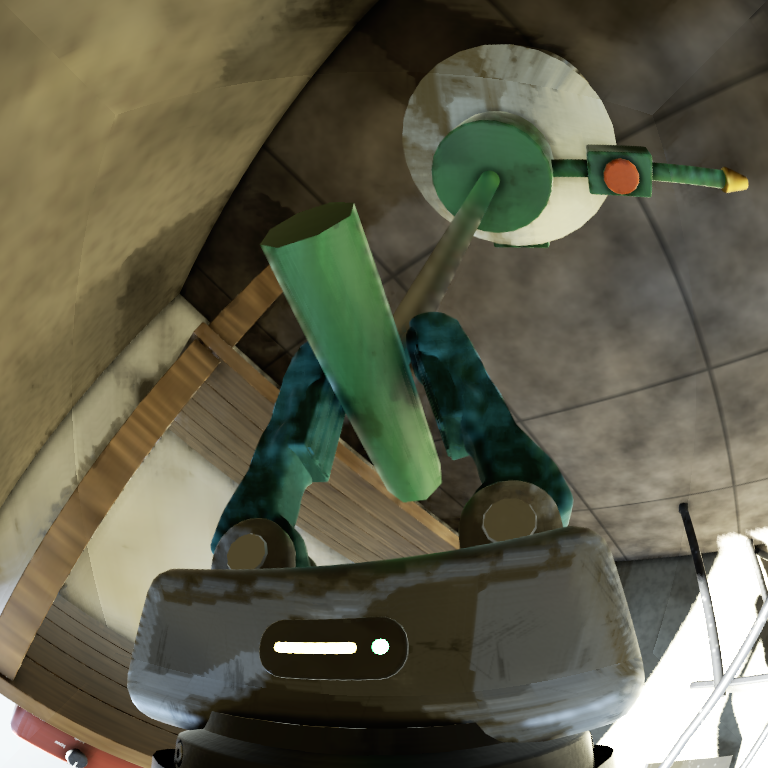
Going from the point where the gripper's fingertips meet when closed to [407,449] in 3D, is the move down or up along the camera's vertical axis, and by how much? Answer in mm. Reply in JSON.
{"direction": "down", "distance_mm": 28}

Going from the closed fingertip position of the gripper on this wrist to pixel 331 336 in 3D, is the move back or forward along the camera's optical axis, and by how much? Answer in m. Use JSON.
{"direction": "back", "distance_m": 0.035}

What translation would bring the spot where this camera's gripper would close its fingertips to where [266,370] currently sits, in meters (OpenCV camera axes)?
(-0.320, -0.028, 0.933)

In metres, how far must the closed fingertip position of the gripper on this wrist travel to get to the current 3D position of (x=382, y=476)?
0.042

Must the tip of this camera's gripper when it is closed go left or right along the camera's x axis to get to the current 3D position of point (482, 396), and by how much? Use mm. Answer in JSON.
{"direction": "right", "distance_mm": 24}

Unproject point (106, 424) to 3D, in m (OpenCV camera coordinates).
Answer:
(-0.639, 0.093, 0.759)

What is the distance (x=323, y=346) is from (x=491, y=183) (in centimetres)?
16.6

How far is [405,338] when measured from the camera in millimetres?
117

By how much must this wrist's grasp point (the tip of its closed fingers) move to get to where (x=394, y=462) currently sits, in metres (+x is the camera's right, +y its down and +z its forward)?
(0.005, 0.033, -0.002)

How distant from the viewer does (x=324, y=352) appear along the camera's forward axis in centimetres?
9.2

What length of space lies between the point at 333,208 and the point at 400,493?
0.095 m

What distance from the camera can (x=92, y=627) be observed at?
0.538 m

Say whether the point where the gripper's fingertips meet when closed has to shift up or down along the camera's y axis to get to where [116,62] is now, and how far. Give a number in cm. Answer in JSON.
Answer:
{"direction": "up", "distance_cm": 19.4}

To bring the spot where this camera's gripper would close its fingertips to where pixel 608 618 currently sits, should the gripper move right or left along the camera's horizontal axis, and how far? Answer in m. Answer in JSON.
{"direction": "right", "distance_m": 0.026}

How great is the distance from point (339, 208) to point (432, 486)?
9.7 cm

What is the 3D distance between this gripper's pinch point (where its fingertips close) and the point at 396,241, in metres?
0.523

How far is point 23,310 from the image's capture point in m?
0.276

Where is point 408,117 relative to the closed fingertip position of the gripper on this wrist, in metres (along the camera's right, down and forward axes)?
(0.020, -0.199, 0.139)

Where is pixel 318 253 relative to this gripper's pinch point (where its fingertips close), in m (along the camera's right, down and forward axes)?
(-0.011, -0.017, -0.049)

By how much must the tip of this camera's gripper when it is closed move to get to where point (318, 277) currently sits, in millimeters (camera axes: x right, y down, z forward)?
(-12, -13, -46)
